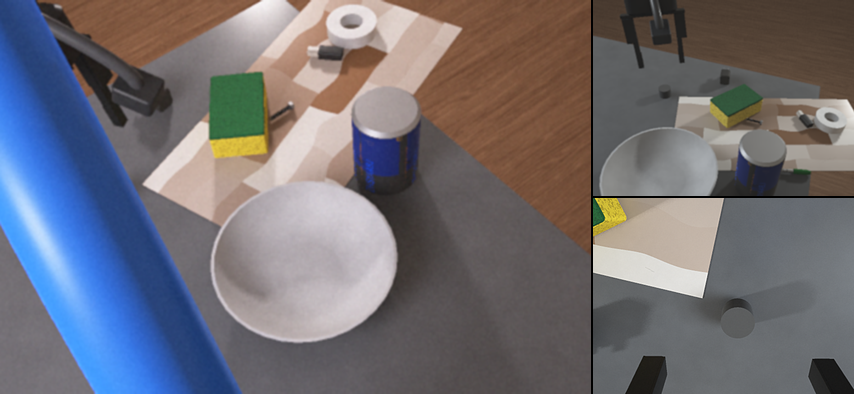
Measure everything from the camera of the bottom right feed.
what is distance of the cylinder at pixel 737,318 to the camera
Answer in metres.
0.194 metres.
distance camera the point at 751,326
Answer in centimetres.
19.6 centimetres.
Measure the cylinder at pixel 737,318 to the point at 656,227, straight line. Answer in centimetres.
10.4 centimetres.
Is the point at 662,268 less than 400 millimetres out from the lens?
Yes.
